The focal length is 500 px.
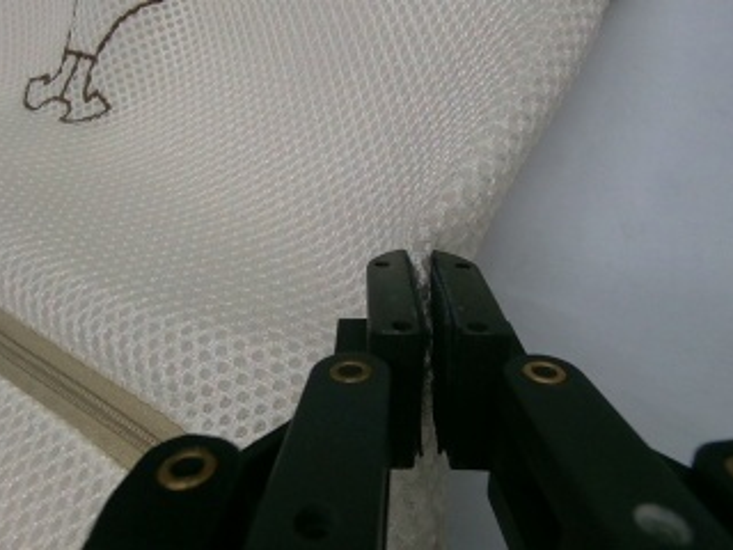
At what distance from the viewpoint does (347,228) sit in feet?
0.461

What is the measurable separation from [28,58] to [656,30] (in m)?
0.246

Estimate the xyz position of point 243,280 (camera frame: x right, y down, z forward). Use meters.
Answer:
(-0.033, 0.002, 0.136)

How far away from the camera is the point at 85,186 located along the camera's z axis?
17.6 cm

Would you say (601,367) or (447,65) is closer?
(601,367)

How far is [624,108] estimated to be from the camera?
15.6 centimetres

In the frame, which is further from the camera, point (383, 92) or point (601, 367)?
point (383, 92)

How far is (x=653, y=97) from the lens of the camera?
0.156m

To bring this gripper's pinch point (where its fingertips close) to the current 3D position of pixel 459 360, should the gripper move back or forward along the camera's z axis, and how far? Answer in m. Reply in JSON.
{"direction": "back", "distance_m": 0.038}

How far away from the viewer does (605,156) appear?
14.8cm

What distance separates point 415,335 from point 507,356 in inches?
0.54

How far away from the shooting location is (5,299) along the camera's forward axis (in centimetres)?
14.9

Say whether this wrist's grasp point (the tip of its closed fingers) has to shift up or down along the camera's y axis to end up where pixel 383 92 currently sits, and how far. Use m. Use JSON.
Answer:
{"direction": "up", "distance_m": 0.065}

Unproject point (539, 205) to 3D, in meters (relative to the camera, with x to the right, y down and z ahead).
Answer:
(0.051, -0.020, 0.145)

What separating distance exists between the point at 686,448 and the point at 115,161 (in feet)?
0.637

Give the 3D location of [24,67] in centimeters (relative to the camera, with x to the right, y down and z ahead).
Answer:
(-14.3, -8.7, 20.9)

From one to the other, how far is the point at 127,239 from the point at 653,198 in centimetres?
16.0

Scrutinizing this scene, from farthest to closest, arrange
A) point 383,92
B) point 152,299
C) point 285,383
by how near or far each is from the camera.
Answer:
point 383,92, point 152,299, point 285,383

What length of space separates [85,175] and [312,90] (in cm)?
8.7

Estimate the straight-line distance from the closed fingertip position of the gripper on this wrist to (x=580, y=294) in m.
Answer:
0.049

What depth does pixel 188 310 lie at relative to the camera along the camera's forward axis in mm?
126

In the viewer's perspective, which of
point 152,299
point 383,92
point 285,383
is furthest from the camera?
point 383,92

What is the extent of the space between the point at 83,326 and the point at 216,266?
0.037 m

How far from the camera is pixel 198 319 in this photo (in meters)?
0.122

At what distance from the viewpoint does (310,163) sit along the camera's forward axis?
160 mm

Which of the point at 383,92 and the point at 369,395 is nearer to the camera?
the point at 369,395

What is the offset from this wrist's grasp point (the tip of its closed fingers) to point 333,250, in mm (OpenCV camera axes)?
(-20, -13, 25)
